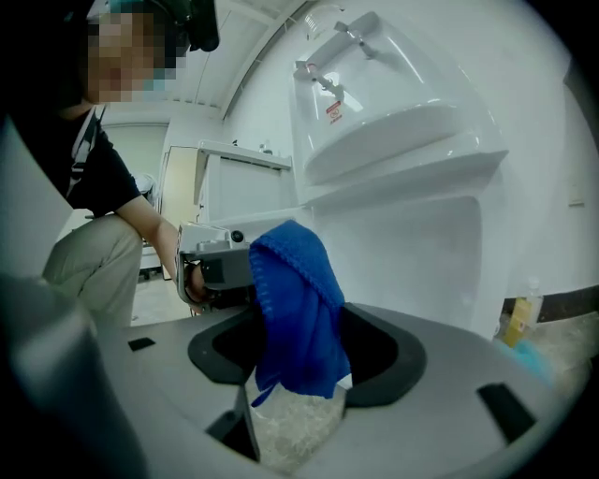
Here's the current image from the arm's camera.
Operator: Estimate how far from the lens the spot at [239, 237] is.
Robot: 18.4 cm.
Operator: For this image, determine the depth of the spot at [213, 169].
Robot: 53.2 cm.
Operator: Would you say the spot at [320, 123] is behind the spot at [215, 147], depth-wise, from the camera's view? Answer yes or no.
Robot: No.
Operator: Figure out the depth difference between the spot at [316, 116] and the closer spot at [397, 162]
Robot: 11.5 cm.
Operator: distance the spot at [215, 147] and the spot at [397, 162]
Robot: 68.8 cm.
Operator: Say how far the spot at [320, 123] is from the spot at [213, 169].
Robot: 52.1 cm.
Operator: Depth to the spot at [379, 179], please.
Robot: 14.6 cm.
Operator: distance the spot at [239, 237] and the spot at [316, 116]
Robot: 28.2 cm.
